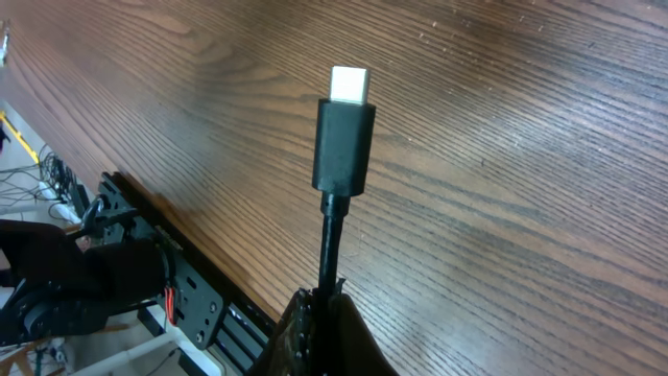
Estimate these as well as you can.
Based on this photo, what's the distance between the black rail @ (179, 282) and the surface at (31, 69)?
~50.9 cm
Determine whether the black rail @ (179, 282) or the surface at (54, 334) is closer to the camera.
The surface at (54, 334) is nearer the lens.
Range to the surface at (603, 268)?
Roughly 19.4 cm.
From this vantage point, how far off is the surface at (494, 333)?
22.6 cm from the camera.
Which one is more distant from the lens: the surface at (73, 137) or the surface at (139, 280)?
The surface at (73, 137).
Now determine: the surface at (141, 149) or the surface at (31, 69), which is farther from the camera?
The surface at (31, 69) is more distant.
Distance, the surface at (603, 268) to the surface at (54, 334)?
Looks like 37.7 cm.
